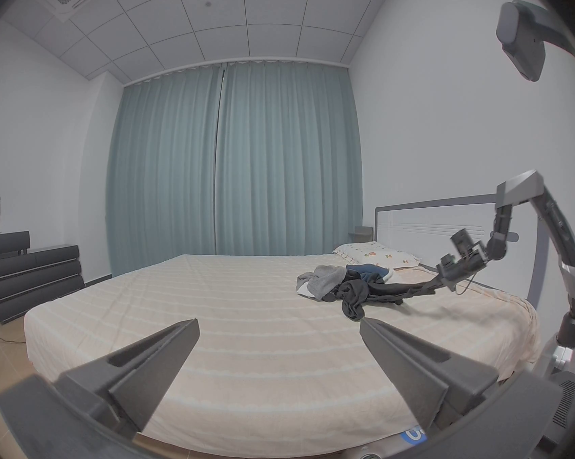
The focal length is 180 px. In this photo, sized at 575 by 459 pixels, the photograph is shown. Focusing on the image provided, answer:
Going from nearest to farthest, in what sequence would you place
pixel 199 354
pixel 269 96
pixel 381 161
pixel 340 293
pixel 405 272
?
pixel 199 354, pixel 340 293, pixel 405 272, pixel 381 161, pixel 269 96

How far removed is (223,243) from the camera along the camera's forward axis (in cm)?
185.1

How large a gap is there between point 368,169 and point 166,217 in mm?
2356

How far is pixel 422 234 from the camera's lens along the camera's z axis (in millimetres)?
1041

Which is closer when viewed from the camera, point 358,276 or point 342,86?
point 358,276

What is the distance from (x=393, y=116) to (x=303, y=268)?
151.0cm

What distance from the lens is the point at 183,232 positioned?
1801 millimetres

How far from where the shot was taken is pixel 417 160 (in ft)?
3.534

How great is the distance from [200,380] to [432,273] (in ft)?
3.988

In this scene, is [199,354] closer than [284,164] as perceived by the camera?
Yes

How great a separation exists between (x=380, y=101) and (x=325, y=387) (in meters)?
2.126

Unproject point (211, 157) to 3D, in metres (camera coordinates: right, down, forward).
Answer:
(-0.843, -0.815, 1.791)

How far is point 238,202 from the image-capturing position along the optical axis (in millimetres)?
1852

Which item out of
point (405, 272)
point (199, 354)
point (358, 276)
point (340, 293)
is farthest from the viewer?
point (405, 272)

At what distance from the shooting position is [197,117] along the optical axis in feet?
5.723

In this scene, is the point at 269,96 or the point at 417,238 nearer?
the point at 417,238

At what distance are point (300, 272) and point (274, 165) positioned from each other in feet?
4.207

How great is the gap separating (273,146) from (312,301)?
1.723 m

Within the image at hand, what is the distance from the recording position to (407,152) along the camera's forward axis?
3.853 ft

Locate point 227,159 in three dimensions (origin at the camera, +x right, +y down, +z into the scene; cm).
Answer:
(-65.5, -78.6, 181.4)

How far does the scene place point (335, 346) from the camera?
0.393m

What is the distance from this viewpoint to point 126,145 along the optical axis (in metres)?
1.640

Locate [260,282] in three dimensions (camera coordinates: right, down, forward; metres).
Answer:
(-0.140, 0.276, 0.884)
